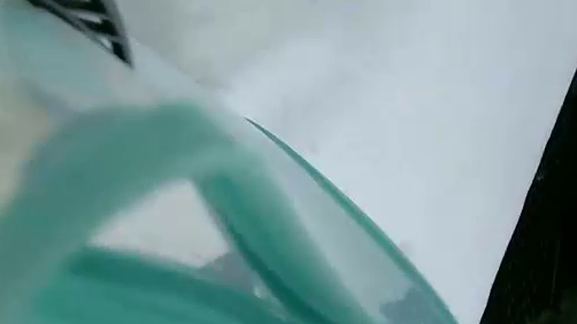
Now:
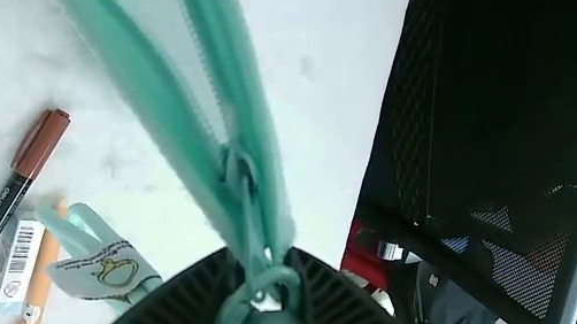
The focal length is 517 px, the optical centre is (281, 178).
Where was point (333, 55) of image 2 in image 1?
[409, 212]
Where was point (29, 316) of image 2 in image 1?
out of view
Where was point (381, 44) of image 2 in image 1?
[464, 197]
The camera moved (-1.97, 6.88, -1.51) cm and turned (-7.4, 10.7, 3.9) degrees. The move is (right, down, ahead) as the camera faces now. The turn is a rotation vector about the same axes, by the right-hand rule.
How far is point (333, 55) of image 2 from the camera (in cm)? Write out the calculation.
Same point in image 1: (409, 212)
Lens distortion: small
With the camera's turn undone = (409, 212) rotated by (7.4, -10.7, -3.9) degrees = (310, 140)
Shift in y = 140 - 55 = 85 px
Pixels from centre = 140 - 178 = -38 px
Depth = (focal length * move down - pixels from centre * move ahead) / shift = (517 * 6.88 - (-38) * (-1.51)) / 85 = (3556.96 - 57.38) / 85 = 3499.58 / 85 = 41.2 cm
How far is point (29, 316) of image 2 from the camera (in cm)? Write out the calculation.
Same point in image 1: out of view, so can't triangulate
Depth by eye: about 31.4 cm
